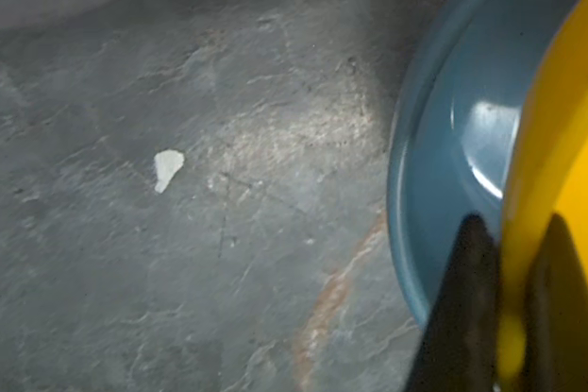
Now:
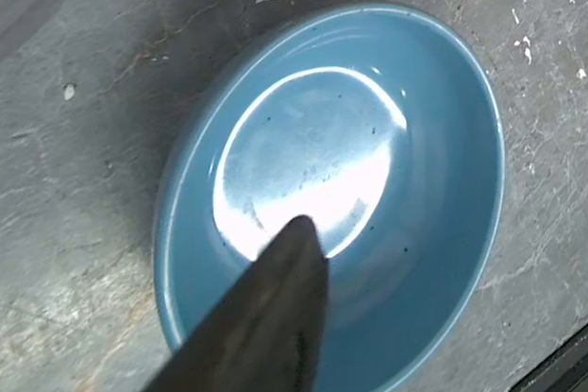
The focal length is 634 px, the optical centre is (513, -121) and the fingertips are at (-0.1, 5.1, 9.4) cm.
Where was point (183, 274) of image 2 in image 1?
[419, 205]
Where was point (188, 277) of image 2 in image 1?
[425, 207]
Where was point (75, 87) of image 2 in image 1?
out of view
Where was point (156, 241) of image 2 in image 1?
[393, 154]
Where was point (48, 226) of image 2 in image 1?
[295, 118]
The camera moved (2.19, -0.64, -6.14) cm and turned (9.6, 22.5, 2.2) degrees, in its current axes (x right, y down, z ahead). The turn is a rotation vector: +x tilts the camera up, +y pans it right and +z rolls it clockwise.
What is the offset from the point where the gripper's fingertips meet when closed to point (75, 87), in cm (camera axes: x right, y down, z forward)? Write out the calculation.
Same point in image 1: out of view, so can't triangulate
Depth by eye ≈ 19.1 cm
Right of the camera ≈ -13.2 cm
Down from the camera ≈ 5.8 cm
Offset = (right, down, depth) − fingertips = (-13.2, 5.8, 19.1) − (-0.1, 5.1, 9.4) = (-13.1, 0.7, 9.7) cm
If I closed now, would that point be between the fingertips? no
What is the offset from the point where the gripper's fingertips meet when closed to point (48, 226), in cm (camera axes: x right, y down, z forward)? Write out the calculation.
Same point in image 1: (295, 118)
Lens distortion: small
With the camera's turn undone = (295, 118) rotated by (-9.6, -22.5, -2.2) degrees = (-76, 357)
Disparity in y = 357 − 226 = 131 px
Pixels from centre = 357 − (-121) = 478 px
Depth = (focal length × move down − pixels from centre × move ahead) ÷ disparity = (634 × (-0.64) − 478 × (-6.14)) ÷ 131 = (-405.76 − (-2934.92)) ÷ 131 = 2529.16 ÷ 131 = 19.3 cm
Right of the camera ≈ -14.2 cm
Down from the camera ≈ 9.9 cm
Offset = (right, down, depth) − fingertips = (-14.2, 9.9, 19.3) − (-0.1, 5.1, 9.4) = (-14.1, 4.8, 9.9) cm
If I closed now, would that point be between the fingertips? no
